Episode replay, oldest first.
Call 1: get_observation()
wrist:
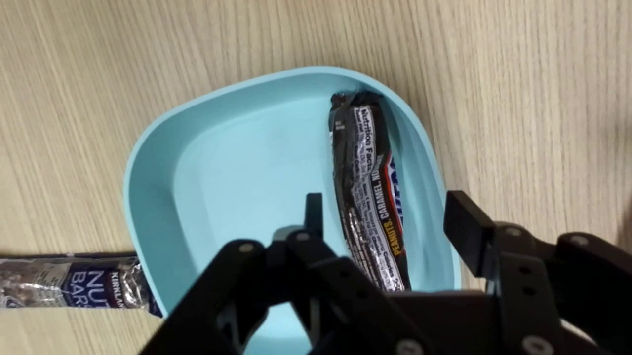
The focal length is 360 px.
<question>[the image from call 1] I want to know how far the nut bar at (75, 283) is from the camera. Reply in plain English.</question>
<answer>The depth at the nut bar at (75, 283) is 258mm.</answer>
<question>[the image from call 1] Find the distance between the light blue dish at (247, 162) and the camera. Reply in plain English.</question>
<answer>The distance from the camera to the light blue dish at (247, 162) is 239mm.</answer>
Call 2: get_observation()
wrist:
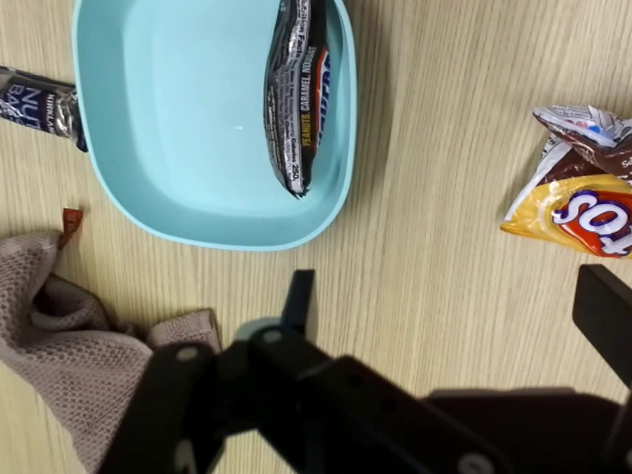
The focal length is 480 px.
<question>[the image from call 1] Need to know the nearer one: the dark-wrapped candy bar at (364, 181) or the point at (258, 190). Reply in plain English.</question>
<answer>Between the dark-wrapped candy bar at (364, 181) and the point at (258, 190), the one closer to the camera is the dark-wrapped candy bar at (364, 181).</answer>
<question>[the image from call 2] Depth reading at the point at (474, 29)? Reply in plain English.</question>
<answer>Seen from the camera, the point at (474, 29) lies at a depth of 276mm.</answer>
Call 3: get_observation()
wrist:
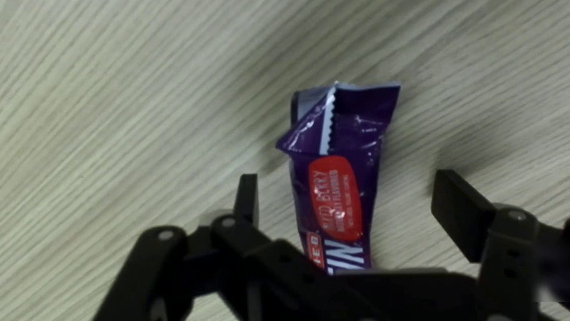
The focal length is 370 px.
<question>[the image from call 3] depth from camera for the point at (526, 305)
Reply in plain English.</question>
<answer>The photo places the point at (526, 305) at a depth of 78mm.</answer>
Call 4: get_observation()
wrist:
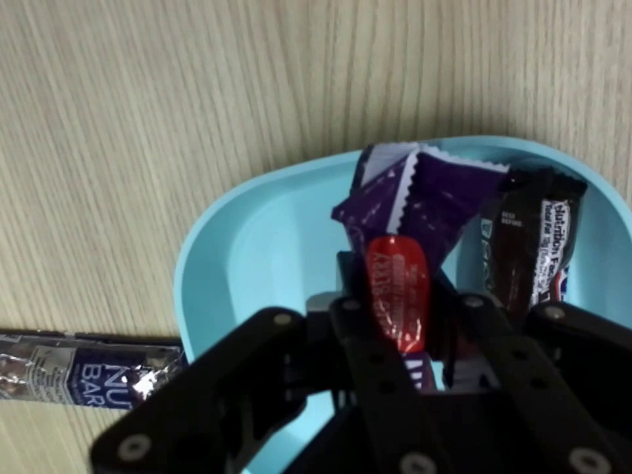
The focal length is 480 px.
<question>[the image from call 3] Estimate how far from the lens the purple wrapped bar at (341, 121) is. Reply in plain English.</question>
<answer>The purple wrapped bar at (341, 121) sits 143mm from the camera.</answer>
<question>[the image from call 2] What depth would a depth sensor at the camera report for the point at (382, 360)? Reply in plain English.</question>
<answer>From where the picture was taken, the point at (382, 360) is about 360mm away.</answer>
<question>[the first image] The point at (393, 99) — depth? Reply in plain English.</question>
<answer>Measured from the camera, the point at (393, 99) is 187mm away.</answer>
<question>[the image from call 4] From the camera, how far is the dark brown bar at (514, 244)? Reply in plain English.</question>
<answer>In camera coordinates, the dark brown bar at (514, 244) has a depth of 183mm.</answer>
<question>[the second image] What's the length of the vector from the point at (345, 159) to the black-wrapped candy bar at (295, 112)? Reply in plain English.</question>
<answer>The distance separating the point at (345, 159) and the black-wrapped candy bar at (295, 112) is roughly 50mm.</answer>
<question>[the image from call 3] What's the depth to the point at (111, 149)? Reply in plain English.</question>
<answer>The distance from the camera to the point at (111, 149) is 191mm.</answer>
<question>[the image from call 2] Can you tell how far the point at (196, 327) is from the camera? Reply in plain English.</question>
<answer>The point at (196, 327) appears at a camera distance of 395mm.</answer>
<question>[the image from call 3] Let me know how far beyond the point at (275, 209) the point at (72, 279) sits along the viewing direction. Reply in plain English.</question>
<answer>The distance from the camera to the point at (72, 279) exceeds that to the point at (275, 209) by 39mm.</answer>
